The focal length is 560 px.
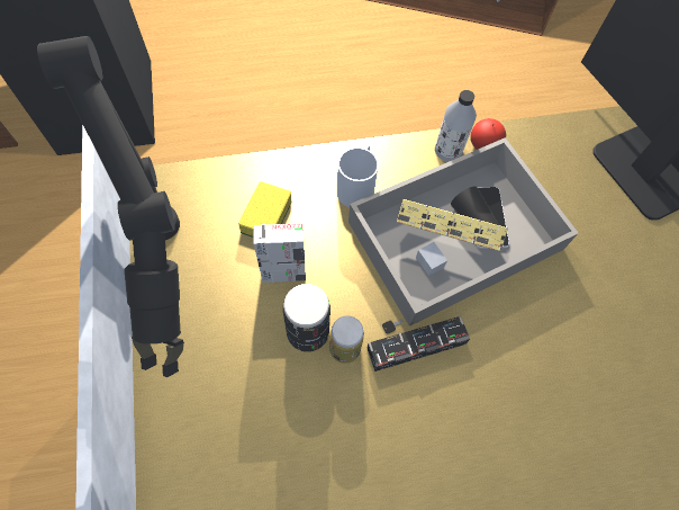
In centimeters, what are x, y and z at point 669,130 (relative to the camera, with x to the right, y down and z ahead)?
(67.4, -25.5, 114.1)

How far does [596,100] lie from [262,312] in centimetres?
191.5

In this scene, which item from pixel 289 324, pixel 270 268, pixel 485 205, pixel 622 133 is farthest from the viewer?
pixel 622 133

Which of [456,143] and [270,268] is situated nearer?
[270,268]

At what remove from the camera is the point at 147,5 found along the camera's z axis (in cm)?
250.9

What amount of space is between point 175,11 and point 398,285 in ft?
6.62

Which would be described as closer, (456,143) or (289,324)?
(289,324)

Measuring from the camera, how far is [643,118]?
1.22 meters

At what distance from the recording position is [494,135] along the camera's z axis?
4.020 feet

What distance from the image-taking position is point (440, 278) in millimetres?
1143

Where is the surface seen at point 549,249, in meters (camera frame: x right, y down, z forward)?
(0.417, -0.011, 1.113)

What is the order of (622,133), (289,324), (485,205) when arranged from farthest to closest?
1. (622,133)
2. (485,205)
3. (289,324)

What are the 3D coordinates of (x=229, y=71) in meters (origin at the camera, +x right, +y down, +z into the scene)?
(-0.460, -0.769, 2.357)

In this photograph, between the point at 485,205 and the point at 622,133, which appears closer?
the point at 485,205

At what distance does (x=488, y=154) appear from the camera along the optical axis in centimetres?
122.3

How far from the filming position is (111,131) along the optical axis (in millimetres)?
730

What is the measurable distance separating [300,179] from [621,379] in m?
0.76

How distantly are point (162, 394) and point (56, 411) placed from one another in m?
0.93

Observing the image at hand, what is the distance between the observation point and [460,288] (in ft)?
3.46

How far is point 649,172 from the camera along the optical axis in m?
1.23

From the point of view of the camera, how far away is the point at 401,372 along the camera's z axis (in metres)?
1.06

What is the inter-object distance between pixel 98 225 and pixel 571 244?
93.6 cm

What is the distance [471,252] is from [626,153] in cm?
46.2
